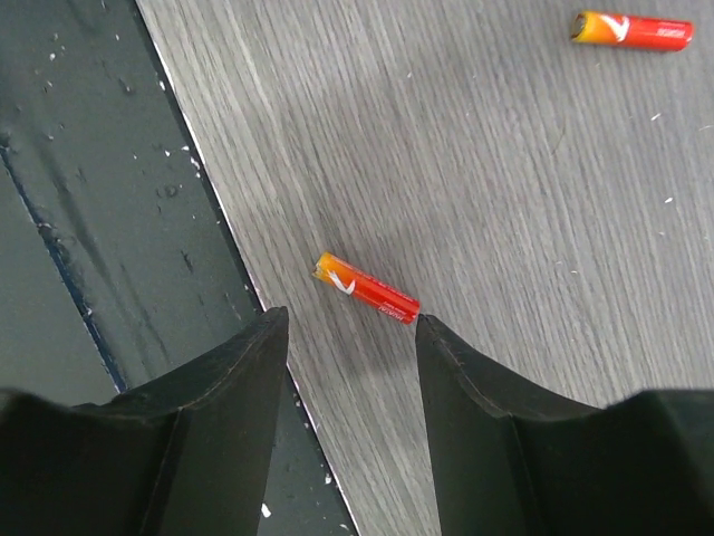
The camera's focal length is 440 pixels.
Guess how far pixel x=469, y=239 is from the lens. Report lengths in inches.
6.8 inches
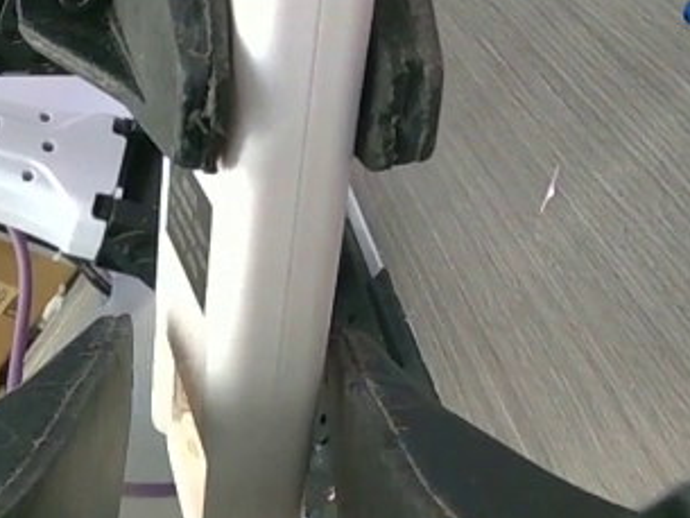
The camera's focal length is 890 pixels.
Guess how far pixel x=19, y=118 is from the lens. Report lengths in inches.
16.3 inches
